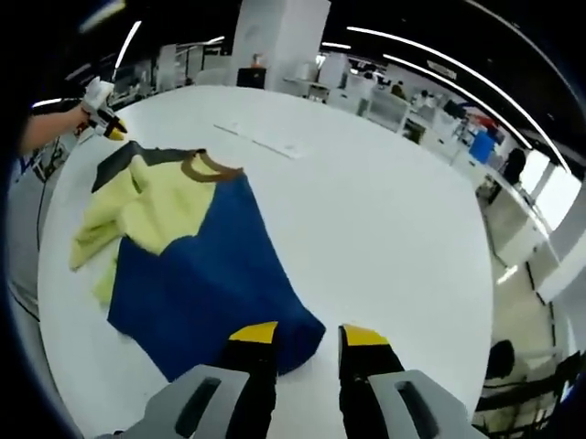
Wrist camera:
distance camera the table at pixel <394, 219>
[A] 18.4 inches
[B] 10.8 inches
B
What's the distance to the white sheet at pixel <261, 139> from the camera position?
[A] 15.2 inches
[B] 1.8 inches
[C] 7.4 inches
[D] 3.7 inches
A
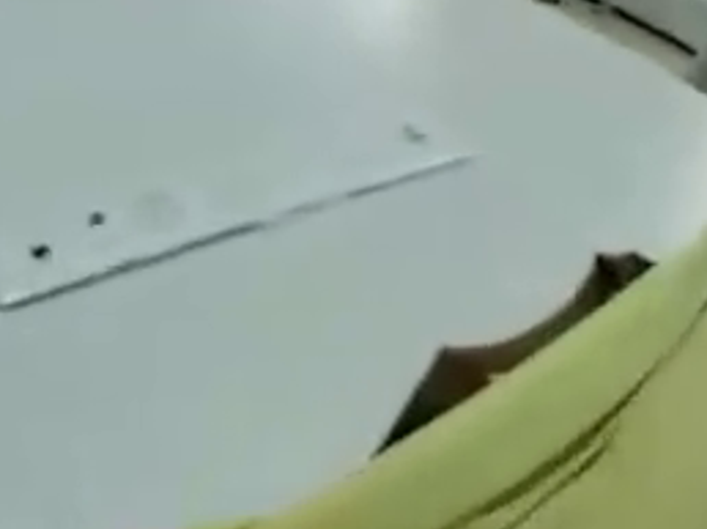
distance camera the spot at pixel <15, 376>
[A] 4.0 inches
[B] 13.3 inches
[C] 7.3 inches
C
What's the distance to the spot at pixel <426, 111> from the camera position?
[A] 7.2 inches
[B] 3.3 inches
[C] 15.6 inches
[D] 1.5 inches
C
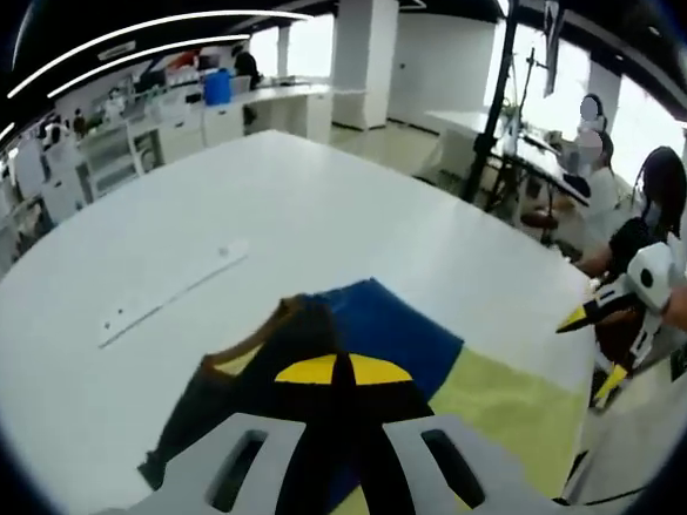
distance camera the long white strip at pixel <168, 292>
[A] 6.6 inches
[B] 20.1 inches
[C] 11.5 inches
C
What's the distance to the white table at pixel <309, 198> from the camera position?
[A] 38.8 inches
[B] 54.9 inches
[C] 27.4 inches
[D] 19.4 inches
D
